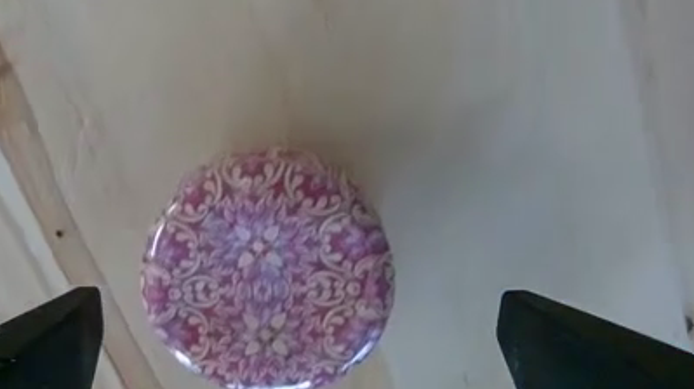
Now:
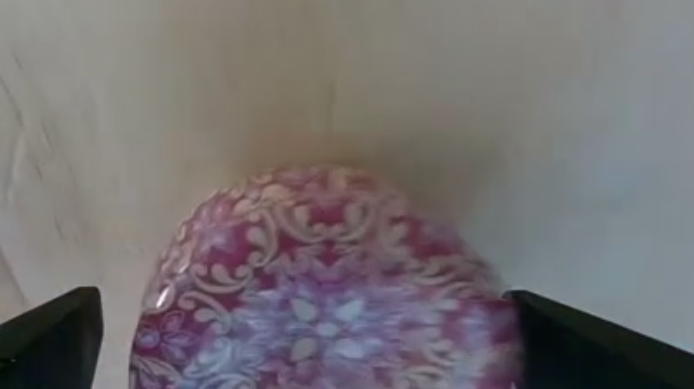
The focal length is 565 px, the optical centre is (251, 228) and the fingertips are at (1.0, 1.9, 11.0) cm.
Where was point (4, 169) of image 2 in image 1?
[71, 155]
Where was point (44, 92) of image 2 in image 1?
[94, 101]
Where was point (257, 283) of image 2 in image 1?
[212, 215]
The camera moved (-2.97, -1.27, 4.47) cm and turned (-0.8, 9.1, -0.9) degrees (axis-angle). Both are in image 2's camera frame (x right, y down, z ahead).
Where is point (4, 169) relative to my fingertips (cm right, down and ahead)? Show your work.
Match in image 1: (71, 155)
Lens distortion: small
Corrected for the turn = (71, 155) rotated by (0.8, -9.1, 0.9) degrees = (-33, 138)
Disparity in x = -33 - 4 = -37 px
Pixels from centre = -33 - 251 = -284 px
Depth = (focal length × move right - pixels from centre × move ahead) / disparity = (565 × (-2.97) - (-284) × 4.47) / (-37) = (-1678.05 - (-1269.48)) / (-37) = -408.57 / (-37) = 11.0 cm
Right of the camera = (x - centre x) × depth / focal length = (4 - 251) × 11.0 / 565 = -4.8 cm
Down from the camera = (y - centre y) × depth / focal length = (169 - 228) × 11.0 / 565 = -1.1 cm
Offset = (right, down, depth) - fingertips = (-4.8, -1.1, 11.0) - (1.0, 1.9, 11.0) = (-5.8, -3.0, 0.0) cm
Would closing now pinch that exact spot? no
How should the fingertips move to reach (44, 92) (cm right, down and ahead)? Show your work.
Match in image 1: (94, 101)
Lens distortion: small
Corrected for the turn = (94, 101) rotated by (0.8, -9.1, 0.9) degrees = (-6, 81)
Disparity in x = -6 - 44 = -50 px
Pixels from centre = -6 - 251 = -257 px
Depth = (focal length × move right - pixels from centre × move ahead) / disparity = (565 × (-2.97) - (-257) × 4.47) / (-50) = (-1678.05 - (-1148.79)) / (-50) = -529.26 / (-50) = 10.6 cm
Right of the camera = (x - centre x) × depth / focal length = (44 - 251) × 10.6 / 565 = -3.9 cm
Down from the camera = (y - centre y) × depth / focal length = (92 - 228) × 10.6 / 565 = -2.6 cm
Offset = (right, down, depth) - fingertips = (-3.9, -2.6, 10.6) - (1.0, 1.9, 11.0) = (-4.9, -4.5, -0.4) cm
Would closing now pinch that exact spot? no
